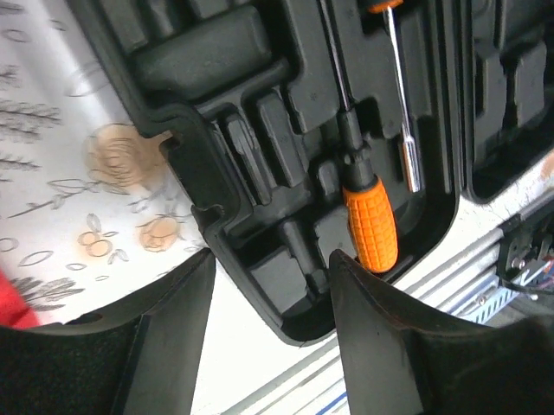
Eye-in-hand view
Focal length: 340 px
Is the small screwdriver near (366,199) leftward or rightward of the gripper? right
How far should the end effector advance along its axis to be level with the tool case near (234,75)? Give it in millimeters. roughly 36 mm
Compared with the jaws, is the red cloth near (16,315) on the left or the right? left
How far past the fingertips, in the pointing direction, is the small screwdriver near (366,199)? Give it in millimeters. roughly 32 mm
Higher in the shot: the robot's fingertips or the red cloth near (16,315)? the robot's fingertips
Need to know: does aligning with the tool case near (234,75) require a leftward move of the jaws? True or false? true
